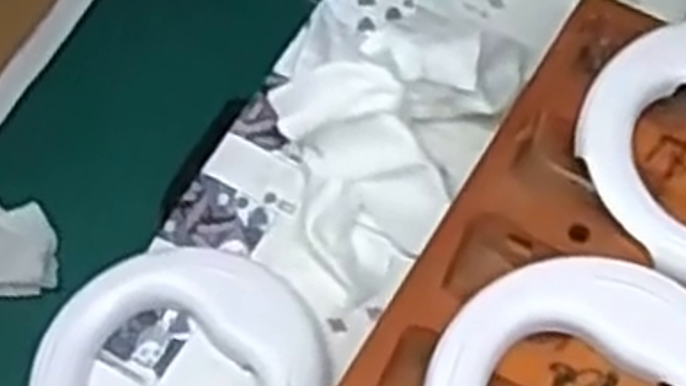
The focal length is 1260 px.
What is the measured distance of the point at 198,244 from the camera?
2.052 feet

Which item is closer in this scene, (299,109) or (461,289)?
(461,289)

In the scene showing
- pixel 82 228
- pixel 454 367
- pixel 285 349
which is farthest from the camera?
pixel 82 228

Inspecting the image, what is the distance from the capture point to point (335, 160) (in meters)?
0.625

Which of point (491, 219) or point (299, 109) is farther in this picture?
point (299, 109)

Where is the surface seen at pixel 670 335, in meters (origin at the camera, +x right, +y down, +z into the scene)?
(0.135, 0.058, 0.513)

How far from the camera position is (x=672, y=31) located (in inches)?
22.92

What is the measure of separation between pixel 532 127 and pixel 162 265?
18.6cm

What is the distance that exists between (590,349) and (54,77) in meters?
0.483

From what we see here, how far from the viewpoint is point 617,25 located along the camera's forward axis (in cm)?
60.1

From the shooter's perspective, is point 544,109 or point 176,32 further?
point 176,32

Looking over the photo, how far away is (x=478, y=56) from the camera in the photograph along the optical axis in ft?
2.021

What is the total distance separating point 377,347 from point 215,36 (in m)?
0.409

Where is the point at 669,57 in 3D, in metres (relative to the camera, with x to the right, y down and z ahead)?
(0.150, -0.062, 0.577)

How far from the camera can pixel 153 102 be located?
863 mm

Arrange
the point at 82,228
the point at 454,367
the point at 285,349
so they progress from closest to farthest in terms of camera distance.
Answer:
the point at 454,367 < the point at 285,349 < the point at 82,228

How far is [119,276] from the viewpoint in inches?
23.61

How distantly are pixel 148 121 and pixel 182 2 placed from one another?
98 mm

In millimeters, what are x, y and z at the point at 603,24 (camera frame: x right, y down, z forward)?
(124, -80, 600)

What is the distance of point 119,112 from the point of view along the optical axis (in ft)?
2.824

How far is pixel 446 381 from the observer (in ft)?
1.678

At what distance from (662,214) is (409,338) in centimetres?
12.2

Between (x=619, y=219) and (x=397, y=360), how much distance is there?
0.114 m
